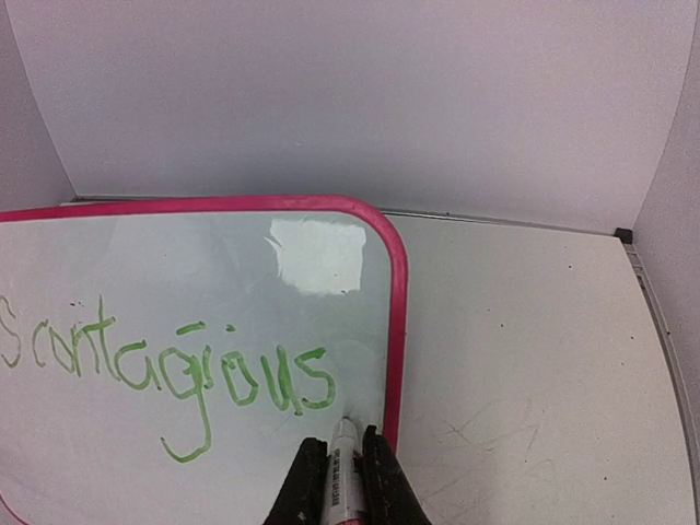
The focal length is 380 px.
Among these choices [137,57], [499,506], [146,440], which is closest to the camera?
[146,440]

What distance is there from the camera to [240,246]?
0.135 m

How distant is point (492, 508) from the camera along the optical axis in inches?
9.64

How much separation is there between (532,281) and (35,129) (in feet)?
3.291

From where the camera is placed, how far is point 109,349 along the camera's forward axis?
0.150 metres

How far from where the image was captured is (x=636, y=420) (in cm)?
27.2

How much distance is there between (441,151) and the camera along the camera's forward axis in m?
0.504

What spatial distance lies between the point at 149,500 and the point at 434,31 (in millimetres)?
522

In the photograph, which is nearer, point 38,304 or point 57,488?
point 38,304

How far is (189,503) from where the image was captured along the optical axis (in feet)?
0.509

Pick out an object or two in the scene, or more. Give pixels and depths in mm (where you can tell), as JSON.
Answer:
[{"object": "white marker", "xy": [346, 432]}, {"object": "whiteboard", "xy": [164, 273], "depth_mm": 141}]

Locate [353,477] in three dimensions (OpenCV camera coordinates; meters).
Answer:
(0.003, 0.047, 0.075)

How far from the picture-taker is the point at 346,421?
0.133m

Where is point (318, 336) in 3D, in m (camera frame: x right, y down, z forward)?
(-0.008, 0.025, 0.133)

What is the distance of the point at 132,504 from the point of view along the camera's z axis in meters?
0.163

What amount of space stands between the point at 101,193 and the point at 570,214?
948 mm

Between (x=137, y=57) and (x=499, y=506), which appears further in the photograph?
(x=137, y=57)

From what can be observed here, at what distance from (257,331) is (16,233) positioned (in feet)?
0.510
